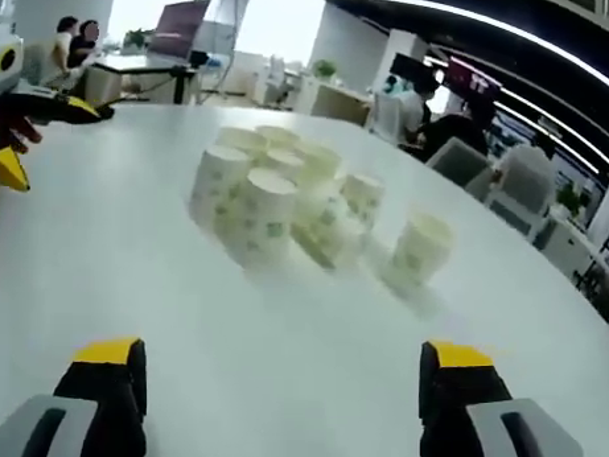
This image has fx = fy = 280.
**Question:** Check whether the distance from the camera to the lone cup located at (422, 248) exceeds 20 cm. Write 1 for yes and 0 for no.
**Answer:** 1

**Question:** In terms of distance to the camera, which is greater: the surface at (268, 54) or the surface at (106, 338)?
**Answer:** the surface at (268, 54)

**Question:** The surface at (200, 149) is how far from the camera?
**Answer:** roughly 48.9 cm

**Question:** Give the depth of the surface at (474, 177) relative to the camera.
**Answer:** roughly 173.7 cm

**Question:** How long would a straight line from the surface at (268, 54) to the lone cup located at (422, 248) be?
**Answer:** roughly 539.6 cm

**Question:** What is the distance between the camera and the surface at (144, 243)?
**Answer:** roughly 25.9 cm

